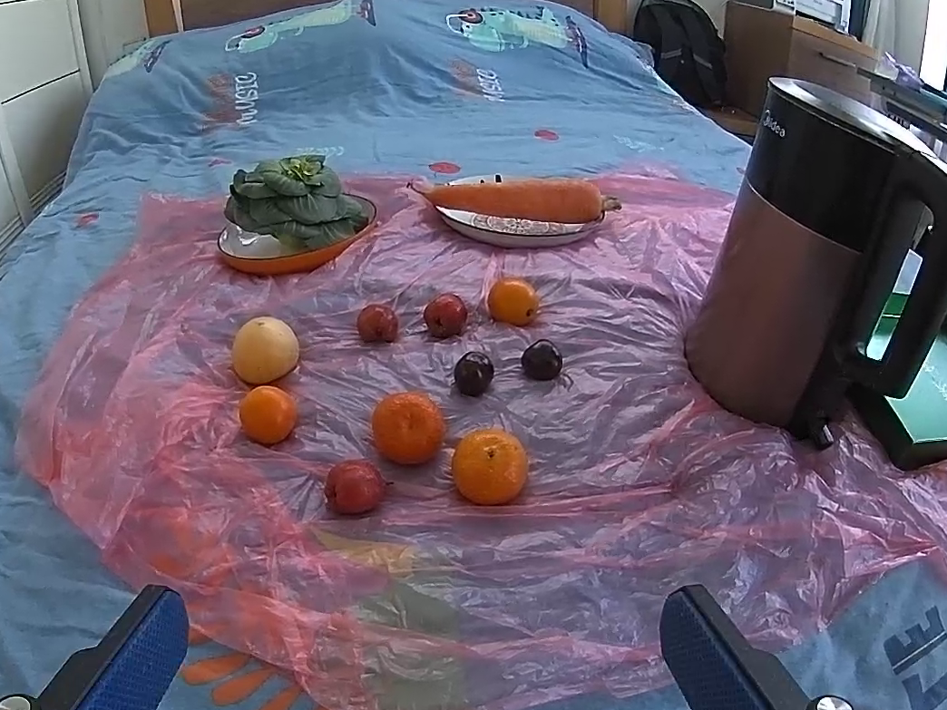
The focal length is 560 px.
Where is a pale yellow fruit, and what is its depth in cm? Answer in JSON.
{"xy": [263, 351], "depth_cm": 39.5}
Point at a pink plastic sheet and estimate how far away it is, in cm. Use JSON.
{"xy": [434, 612], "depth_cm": 27.1}
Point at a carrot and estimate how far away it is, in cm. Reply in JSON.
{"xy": [545, 199], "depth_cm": 54.2}
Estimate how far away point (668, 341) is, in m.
0.422
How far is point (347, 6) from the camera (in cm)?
105.4
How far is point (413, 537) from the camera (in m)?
0.304
